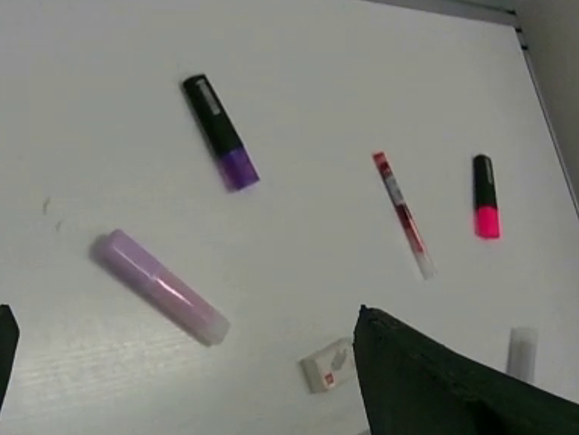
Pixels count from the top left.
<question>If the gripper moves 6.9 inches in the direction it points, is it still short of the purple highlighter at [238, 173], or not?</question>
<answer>Yes.</answer>
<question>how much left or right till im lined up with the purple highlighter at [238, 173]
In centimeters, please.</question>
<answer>My estimate is 3.7 centimeters to the right.</answer>
